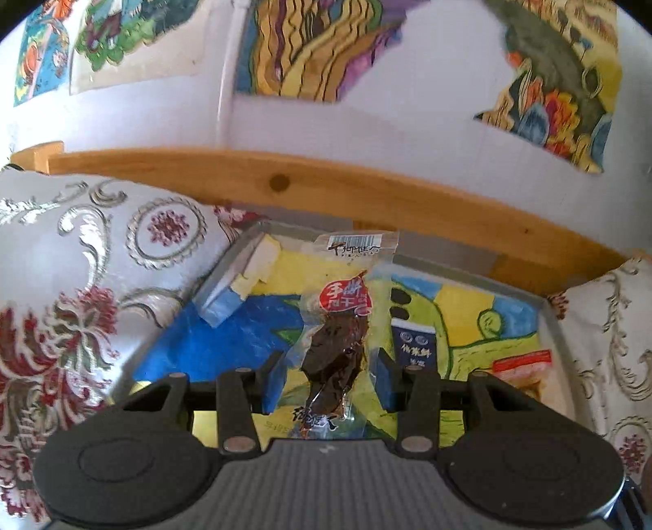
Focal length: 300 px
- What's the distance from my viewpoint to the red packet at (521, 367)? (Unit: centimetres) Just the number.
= 22.8
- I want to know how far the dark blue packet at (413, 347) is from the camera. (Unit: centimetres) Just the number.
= 26.3
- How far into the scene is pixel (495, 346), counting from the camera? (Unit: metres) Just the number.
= 0.278
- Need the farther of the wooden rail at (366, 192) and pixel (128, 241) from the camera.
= wooden rail at (366, 192)
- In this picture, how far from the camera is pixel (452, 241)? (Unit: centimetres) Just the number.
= 32.0
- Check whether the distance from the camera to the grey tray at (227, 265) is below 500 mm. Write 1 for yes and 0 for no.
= 1
